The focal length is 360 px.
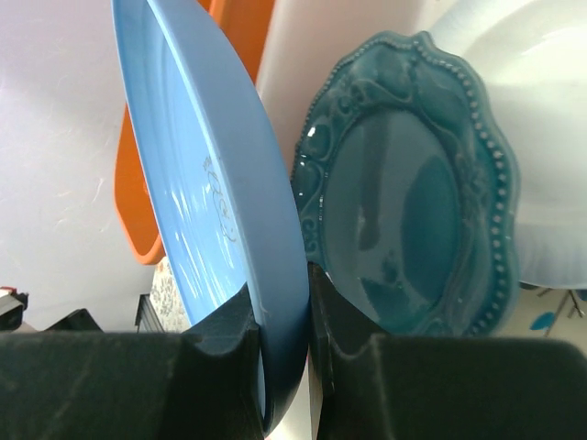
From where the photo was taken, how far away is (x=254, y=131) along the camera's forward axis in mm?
91

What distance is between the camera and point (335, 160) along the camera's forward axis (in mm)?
261

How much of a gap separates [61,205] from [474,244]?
84.6 centimetres

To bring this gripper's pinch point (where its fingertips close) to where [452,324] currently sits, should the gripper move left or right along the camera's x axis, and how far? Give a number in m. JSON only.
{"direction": "right", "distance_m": 0.069}

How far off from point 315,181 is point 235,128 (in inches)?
7.68

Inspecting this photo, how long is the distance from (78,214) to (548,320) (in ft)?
2.82

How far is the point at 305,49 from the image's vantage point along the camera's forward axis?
0.905 ft

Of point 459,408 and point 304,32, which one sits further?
point 304,32

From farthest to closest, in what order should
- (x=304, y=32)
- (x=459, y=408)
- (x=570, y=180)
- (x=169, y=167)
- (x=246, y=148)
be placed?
(x=304, y=32), (x=169, y=167), (x=570, y=180), (x=246, y=148), (x=459, y=408)

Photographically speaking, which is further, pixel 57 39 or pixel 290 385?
pixel 57 39

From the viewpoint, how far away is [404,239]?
0.677 ft

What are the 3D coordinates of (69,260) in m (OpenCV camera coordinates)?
(-0.511, 0.084, 0.812)

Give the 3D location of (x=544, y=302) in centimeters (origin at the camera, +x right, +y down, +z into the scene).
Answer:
(12.8, 4.0, 18.1)

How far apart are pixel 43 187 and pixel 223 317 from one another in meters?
0.83

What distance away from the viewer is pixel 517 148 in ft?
0.66

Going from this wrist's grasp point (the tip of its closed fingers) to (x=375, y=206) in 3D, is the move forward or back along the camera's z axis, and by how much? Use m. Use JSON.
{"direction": "forward", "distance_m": 0.079}

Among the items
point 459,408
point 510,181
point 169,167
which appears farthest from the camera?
point 169,167

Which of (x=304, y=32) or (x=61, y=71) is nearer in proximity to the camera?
(x=304, y=32)

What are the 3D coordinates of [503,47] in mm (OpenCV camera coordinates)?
(122, -103, 207)

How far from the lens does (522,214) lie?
0.18 metres

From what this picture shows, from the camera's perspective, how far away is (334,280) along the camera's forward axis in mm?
260

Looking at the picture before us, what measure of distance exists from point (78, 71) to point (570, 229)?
82.3 centimetres

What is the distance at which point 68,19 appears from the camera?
0.66 meters

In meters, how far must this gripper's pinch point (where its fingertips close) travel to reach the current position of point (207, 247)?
0.09

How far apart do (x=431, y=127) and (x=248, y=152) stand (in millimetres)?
117

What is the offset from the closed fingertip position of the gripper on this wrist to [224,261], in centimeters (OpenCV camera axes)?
(-3.8, 0.2, 5.3)

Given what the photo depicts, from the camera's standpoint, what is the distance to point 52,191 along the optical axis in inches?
29.45
